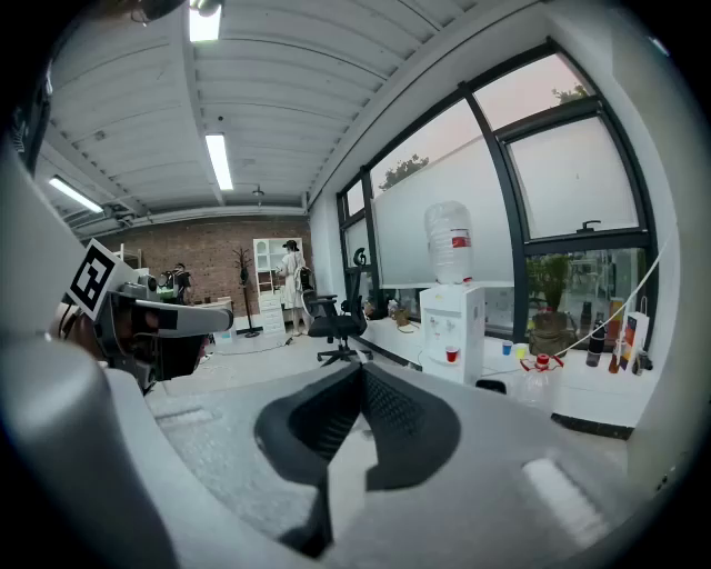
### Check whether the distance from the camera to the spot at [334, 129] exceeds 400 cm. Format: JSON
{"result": false}

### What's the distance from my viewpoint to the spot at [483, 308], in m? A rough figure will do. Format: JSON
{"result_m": 0.88}

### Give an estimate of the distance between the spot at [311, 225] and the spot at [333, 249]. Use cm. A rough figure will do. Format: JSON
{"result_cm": 118}

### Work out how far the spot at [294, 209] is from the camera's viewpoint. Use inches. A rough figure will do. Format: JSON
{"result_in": 138}

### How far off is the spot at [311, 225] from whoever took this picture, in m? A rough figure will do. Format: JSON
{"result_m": 3.73}

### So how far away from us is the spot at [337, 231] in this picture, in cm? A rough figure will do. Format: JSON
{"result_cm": 312}

